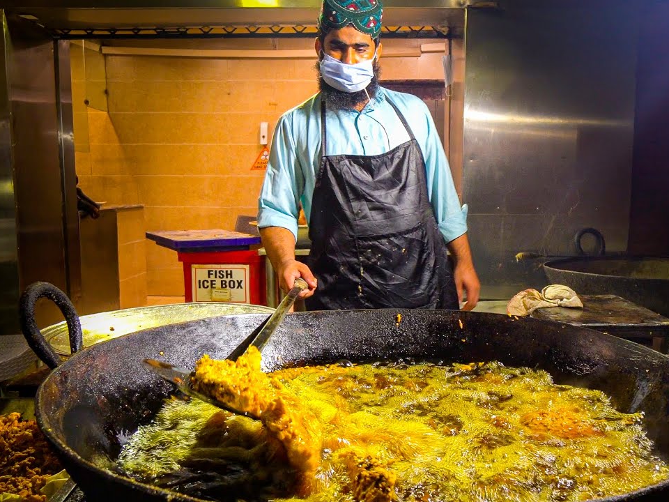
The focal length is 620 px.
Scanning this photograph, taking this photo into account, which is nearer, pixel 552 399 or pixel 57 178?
pixel 552 399

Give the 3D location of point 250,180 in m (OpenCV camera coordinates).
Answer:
(-0.90, -0.76, 6.70)

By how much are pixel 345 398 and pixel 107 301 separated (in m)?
4.62

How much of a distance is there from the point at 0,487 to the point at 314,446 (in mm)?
627

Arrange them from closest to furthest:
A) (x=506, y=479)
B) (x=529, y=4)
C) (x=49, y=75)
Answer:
(x=506, y=479), (x=529, y=4), (x=49, y=75)

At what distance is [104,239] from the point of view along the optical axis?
5.40 meters

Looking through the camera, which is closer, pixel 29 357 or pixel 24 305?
pixel 24 305

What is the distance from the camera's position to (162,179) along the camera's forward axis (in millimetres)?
6810

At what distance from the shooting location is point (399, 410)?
132cm

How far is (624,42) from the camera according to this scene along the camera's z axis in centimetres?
336

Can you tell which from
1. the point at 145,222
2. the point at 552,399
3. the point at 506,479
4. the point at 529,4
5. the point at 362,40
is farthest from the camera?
the point at 145,222

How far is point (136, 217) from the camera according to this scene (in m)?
6.69

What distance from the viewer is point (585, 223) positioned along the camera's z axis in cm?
351

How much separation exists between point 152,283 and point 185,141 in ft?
5.26

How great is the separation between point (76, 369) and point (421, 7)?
9.16 feet

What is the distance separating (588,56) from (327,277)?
82.4 inches

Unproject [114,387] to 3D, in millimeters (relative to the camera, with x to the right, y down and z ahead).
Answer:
(-432, 268, 1244)

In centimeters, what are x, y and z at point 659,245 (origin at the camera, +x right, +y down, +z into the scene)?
(201, -4, 377)

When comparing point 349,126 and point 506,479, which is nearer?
point 506,479

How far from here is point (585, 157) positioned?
137 inches

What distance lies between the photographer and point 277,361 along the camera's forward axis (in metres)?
1.61

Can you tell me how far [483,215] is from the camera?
3.47 metres

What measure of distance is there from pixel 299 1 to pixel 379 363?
235 cm
